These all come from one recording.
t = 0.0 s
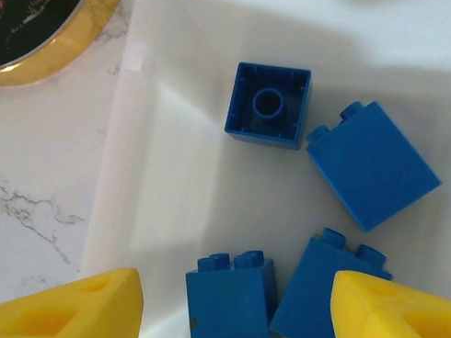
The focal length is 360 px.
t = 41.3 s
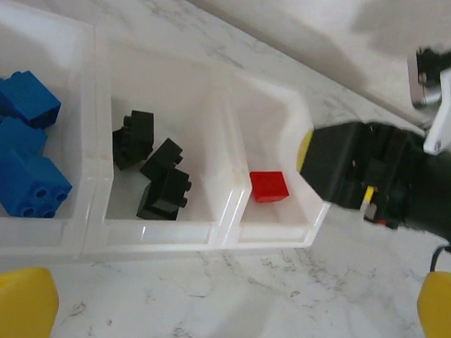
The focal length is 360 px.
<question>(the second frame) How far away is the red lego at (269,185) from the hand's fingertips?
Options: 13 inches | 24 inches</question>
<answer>13 inches</answer>
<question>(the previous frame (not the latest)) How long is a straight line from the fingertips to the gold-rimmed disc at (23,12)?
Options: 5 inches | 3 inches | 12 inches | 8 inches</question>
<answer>8 inches</answer>
